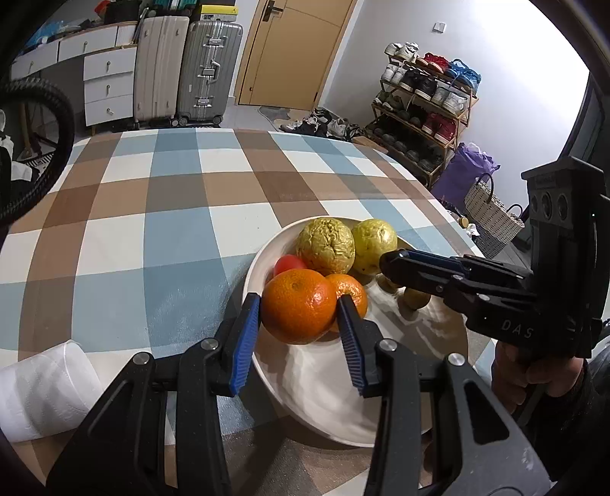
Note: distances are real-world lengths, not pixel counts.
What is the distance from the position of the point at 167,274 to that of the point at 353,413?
0.166 m

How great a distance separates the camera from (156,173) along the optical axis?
0.233 m

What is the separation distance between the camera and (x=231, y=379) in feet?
0.215

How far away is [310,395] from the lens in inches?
4.83

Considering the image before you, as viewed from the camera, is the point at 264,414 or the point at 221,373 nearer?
the point at 221,373

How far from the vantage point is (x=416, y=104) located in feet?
4.379

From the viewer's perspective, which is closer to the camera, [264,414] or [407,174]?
[264,414]

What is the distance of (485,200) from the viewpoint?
800 mm

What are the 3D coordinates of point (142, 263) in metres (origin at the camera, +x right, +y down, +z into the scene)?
(-0.123, 0.019, 0.155)

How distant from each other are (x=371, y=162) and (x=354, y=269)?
31.0cm

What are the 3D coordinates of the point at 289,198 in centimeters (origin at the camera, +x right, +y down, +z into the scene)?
(-1.0, -4.6, 26.8)

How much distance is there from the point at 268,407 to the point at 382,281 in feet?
0.494

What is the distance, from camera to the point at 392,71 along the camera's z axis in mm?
1242

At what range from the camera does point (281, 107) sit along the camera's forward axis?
7.059ft

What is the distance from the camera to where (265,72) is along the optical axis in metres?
1.758

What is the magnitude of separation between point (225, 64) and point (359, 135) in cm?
114.8

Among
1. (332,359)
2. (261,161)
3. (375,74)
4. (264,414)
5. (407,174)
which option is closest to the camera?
(264,414)

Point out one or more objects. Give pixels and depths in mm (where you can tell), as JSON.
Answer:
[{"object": "larger orange", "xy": [299, 305], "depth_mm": 106}, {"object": "cream bowl", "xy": [263, 248], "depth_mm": 166}, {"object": "shoe rack", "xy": [423, 111], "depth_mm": 1279}, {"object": "small orange", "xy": [353, 290]}, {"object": "red tomato", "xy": [289, 264]}]
